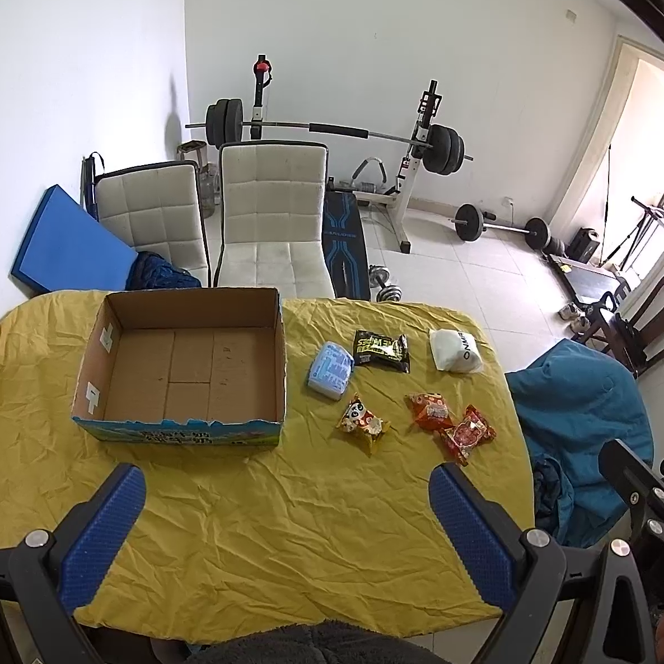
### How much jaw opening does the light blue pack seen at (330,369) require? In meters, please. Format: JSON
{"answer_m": 0.075}

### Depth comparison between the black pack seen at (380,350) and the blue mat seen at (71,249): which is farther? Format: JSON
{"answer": "blue mat"}

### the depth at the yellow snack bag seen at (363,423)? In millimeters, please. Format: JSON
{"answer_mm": 561}

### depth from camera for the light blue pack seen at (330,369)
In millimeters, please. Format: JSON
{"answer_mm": 624}

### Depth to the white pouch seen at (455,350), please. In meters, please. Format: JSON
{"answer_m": 0.630}

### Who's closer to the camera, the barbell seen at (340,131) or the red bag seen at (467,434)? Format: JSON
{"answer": "red bag"}

